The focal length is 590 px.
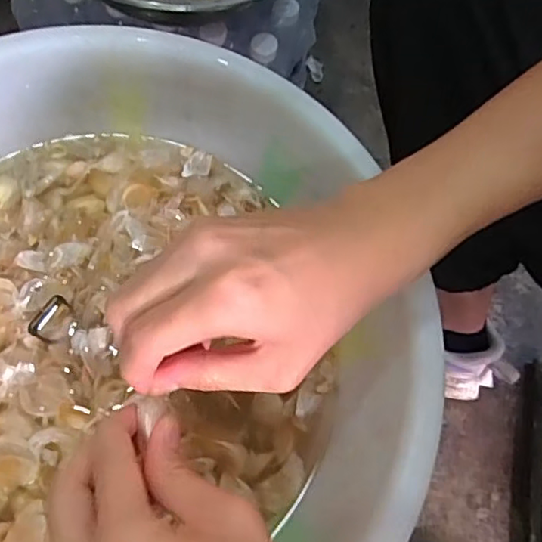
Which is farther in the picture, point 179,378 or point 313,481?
point 313,481

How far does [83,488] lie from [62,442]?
13.4cm

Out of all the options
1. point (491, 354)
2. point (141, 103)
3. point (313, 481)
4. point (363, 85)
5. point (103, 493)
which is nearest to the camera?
point (103, 493)

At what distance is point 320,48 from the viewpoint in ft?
3.03

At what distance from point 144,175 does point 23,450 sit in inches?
8.31

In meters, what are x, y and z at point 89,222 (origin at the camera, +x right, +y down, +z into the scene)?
(-0.134, -0.036, 0.424)

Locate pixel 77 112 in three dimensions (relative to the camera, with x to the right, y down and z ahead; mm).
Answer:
(-145, -119, 422)

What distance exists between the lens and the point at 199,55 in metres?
0.39

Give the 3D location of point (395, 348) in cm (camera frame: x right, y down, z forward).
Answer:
(7.0, 4.3, 35.8)

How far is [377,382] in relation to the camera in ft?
1.20

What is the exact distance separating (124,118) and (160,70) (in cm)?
5.5

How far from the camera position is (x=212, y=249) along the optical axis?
237 mm

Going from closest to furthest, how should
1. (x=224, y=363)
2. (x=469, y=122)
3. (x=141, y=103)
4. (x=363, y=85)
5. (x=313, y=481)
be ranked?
1. (x=224, y=363)
2. (x=469, y=122)
3. (x=313, y=481)
4. (x=141, y=103)
5. (x=363, y=85)

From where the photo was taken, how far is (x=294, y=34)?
701 mm

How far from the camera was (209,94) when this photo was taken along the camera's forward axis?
0.41 metres

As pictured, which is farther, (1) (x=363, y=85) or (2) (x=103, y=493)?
(1) (x=363, y=85)

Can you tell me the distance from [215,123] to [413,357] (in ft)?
0.70

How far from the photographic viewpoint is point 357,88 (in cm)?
92.7

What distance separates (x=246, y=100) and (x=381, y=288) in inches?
7.51

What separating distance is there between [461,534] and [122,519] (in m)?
0.61

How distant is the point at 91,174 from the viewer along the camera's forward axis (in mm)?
443

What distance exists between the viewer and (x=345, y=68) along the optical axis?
3.062 feet

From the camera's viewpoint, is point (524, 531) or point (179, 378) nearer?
point (179, 378)
